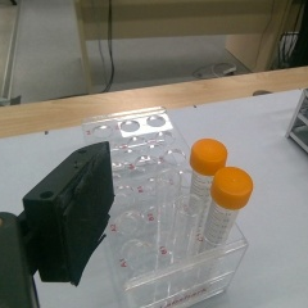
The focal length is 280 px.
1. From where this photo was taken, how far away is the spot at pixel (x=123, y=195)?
19.8 centimeters.
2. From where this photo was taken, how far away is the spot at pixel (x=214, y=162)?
15.0 centimeters.
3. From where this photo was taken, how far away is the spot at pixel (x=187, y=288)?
18.3 centimeters.
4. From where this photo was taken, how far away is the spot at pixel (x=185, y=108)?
39.7 centimeters.
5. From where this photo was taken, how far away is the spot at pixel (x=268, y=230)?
25.3 centimeters.
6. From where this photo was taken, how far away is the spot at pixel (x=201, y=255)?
16.0 centimeters.
